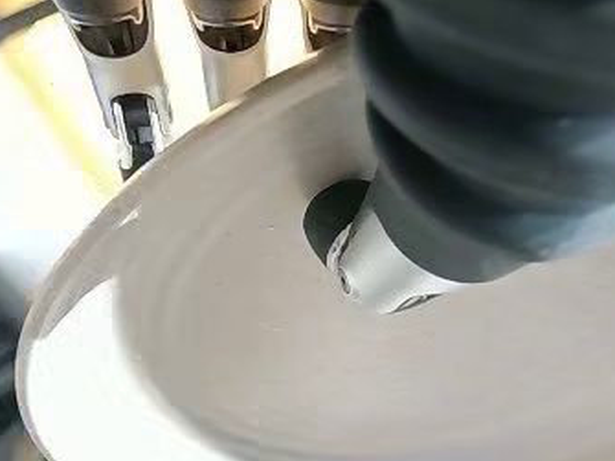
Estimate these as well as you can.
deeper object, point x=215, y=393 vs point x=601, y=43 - Point x=215, y=393.
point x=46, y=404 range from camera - 140mm.
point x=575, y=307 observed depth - 187mm.
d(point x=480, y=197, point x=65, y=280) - 87mm.
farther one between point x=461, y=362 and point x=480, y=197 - Point x=461, y=362.
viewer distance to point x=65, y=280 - 119mm.
